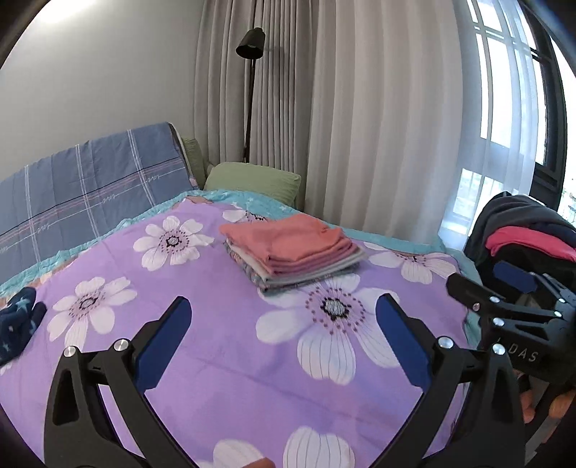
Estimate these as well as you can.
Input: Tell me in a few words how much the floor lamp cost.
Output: Can't tell from a photo.
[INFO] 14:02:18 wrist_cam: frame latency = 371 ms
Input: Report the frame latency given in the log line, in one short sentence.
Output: The frame latency is 371 ms.
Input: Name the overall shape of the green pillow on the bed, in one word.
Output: Rectangular
Input: Depth of the black floor lamp seen at column 250, row 47 from the viewer? Use mm. A rough figure will do. Use a full sentence.
Output: The black floor lamp seen at column 250, row 47 is at a depth of 733 millimetres.
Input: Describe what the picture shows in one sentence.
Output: A black gripper reaches over a bed with a purple flowered cover, on which a stack of folded cloth sits near a green pillow, with long curtains, a black floor lamp and a window behind.
Input: Depth reading at the spot at pixel column 287, row 138? Use mm. A rough figure will do. Use a full sentence.
Output: The range from the camera to the spot at pixel column 287, row 138 is 1015 millimetres.
